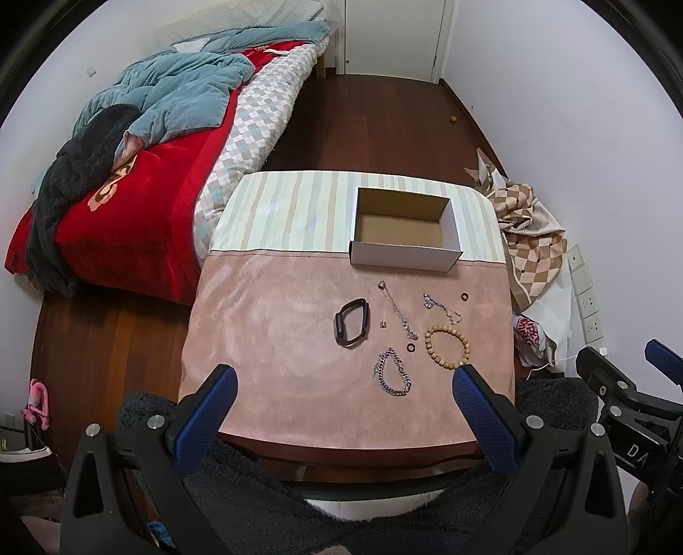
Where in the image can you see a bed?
[131, 172]

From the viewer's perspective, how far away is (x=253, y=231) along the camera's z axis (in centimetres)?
48.1

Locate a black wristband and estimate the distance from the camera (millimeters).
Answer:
(350, 322), 412 millimeters

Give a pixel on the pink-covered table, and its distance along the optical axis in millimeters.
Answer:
(273, 341), 397 millimeters

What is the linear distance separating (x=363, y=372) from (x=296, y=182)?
0.417 meters

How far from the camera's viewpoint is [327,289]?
17.11 inches

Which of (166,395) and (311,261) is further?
(166,395)

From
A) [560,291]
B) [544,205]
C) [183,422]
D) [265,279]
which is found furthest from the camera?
[544,205]

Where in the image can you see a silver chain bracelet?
[392, 372]

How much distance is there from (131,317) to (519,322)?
1.517 m

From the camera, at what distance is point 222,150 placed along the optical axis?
0.552 m

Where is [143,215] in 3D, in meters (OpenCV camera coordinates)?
(-0.454, -0.168, 0.446)

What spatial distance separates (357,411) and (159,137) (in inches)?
36.12

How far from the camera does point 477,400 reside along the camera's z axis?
8.6 centimetres

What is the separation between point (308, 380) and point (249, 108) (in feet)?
2.632

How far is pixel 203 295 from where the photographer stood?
425 millimetres

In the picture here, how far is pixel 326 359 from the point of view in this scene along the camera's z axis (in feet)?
1.272

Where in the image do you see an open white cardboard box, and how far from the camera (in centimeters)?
[404,252], 40.4 centimeters

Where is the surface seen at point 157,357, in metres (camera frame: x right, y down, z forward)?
(-0.720, 0.262, 0.799)

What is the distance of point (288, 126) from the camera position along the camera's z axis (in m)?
1.354

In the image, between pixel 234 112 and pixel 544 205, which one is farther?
pixel 544 205

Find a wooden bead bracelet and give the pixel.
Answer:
(448, 347)

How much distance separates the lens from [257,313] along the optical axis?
0.415 metres
